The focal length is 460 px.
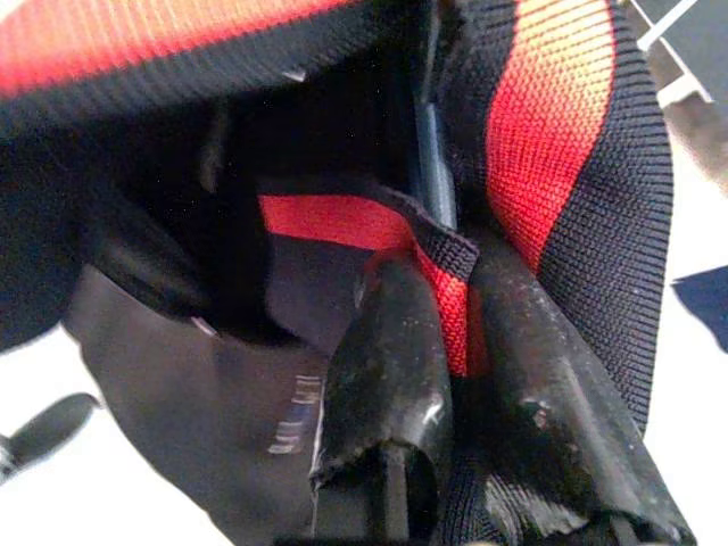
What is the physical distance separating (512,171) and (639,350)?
4.2 cm

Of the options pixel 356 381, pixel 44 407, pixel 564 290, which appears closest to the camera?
pixel 356 381

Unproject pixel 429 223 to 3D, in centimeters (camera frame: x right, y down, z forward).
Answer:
(1.1, -0.7, 7.3)

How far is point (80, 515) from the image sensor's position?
1.994 ft

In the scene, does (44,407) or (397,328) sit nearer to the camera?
(397,328)

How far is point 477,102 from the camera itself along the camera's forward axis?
0.07m

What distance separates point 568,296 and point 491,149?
0.098 feet

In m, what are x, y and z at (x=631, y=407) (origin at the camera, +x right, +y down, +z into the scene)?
(0.051, 0.027, 0.086)

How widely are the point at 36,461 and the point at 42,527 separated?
0.08m

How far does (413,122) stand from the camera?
0.09 metres

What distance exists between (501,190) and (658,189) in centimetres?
2.6

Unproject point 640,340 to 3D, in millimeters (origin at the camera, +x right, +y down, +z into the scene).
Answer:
(51, 14, 84)

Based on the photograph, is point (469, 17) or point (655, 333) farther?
point (655, 333)

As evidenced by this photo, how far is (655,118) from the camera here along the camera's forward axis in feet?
0.24

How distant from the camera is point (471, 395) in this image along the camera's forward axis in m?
0.07

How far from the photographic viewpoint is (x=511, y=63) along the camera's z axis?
6.6cm

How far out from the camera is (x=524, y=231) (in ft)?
0.27

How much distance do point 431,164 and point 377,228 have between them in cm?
2.3

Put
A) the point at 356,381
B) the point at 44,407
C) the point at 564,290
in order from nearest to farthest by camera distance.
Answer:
the point at 356,381
the point at 564,290
the point at 44,407

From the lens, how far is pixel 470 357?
0.07 metres

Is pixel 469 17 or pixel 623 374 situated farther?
pixel 623 374

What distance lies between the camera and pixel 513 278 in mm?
67

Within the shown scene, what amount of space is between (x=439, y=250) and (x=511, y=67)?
0.094 feet
